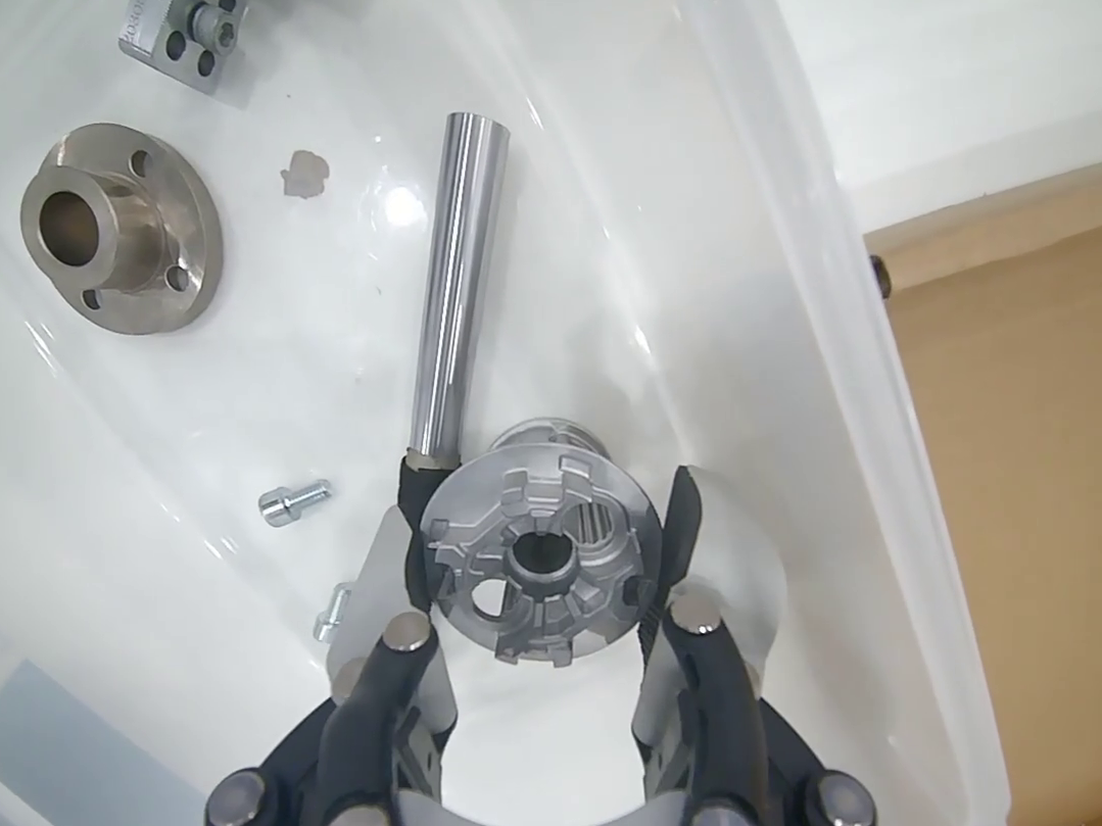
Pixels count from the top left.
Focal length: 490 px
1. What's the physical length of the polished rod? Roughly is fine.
10 centimeters.
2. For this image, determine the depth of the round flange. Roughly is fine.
12 centimeters.
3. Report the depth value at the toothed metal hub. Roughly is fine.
11 centimeters.
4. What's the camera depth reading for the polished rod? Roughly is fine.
14 centimeters.
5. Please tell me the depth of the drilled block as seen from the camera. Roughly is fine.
11 centimeters.
